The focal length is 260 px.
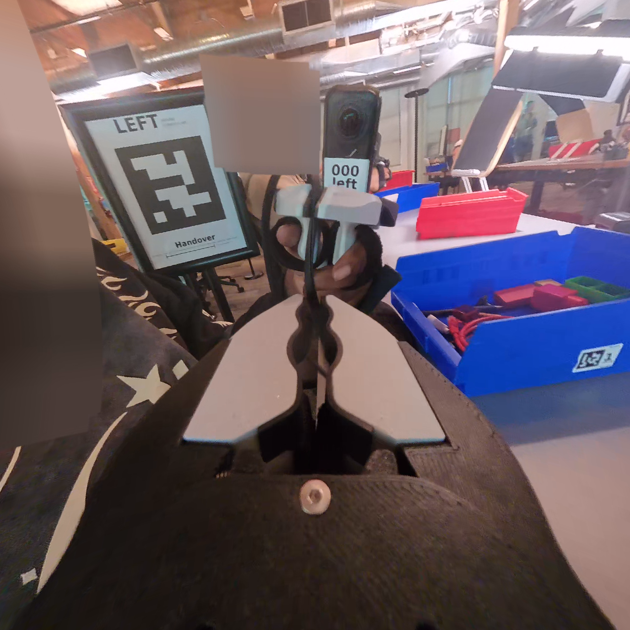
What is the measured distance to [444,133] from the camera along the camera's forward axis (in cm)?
339.1

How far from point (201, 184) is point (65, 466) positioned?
50.0 centimetres

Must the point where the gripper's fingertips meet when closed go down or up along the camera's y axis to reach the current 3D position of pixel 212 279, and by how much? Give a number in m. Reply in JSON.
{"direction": "up", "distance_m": 0.077}

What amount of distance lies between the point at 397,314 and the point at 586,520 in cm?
28.9

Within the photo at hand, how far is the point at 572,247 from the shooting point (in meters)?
0.410

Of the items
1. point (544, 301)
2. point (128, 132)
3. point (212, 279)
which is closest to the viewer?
point (544, 301)

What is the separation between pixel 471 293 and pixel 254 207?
69.0 centimetres

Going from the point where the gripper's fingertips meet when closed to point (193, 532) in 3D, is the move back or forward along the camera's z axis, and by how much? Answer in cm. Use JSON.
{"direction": "back", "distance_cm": 9.9}

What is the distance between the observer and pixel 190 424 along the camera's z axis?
67 millimetres

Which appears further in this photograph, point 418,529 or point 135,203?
point 135,203

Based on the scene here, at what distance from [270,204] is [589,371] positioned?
355mm

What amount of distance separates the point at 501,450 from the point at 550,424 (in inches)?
10.37

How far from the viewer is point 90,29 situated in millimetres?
3517

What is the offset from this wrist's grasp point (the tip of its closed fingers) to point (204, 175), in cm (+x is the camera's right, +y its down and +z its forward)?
(-21.7, -26.7, 37.7)

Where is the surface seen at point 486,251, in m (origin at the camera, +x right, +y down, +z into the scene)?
(0.264, -0.097, 0.407)

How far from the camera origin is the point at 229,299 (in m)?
2.796

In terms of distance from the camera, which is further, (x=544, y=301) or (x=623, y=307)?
(x=544, y=301)

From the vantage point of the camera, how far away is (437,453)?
6.2 cm

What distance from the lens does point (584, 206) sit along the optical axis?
2.076 m

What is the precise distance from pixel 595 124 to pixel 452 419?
3.241 metres

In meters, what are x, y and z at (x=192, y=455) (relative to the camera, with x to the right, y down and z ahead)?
(-0.028, 0.032, 0.060)

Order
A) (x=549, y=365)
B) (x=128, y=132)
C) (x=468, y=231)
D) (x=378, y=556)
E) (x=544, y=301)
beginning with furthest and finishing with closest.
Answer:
(x=468, y=231) → (x=128, y=132) → (x=544, y=301) → (x=549, y=365) → (x=378, y=556)

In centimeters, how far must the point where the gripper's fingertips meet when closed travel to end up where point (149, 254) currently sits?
53.6

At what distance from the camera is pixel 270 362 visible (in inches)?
3.40

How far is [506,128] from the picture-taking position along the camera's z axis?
35.83 inches

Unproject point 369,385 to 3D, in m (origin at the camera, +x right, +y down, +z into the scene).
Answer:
(0.016, 0.021, 0.078)

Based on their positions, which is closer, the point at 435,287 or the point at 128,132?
the point at 435,287
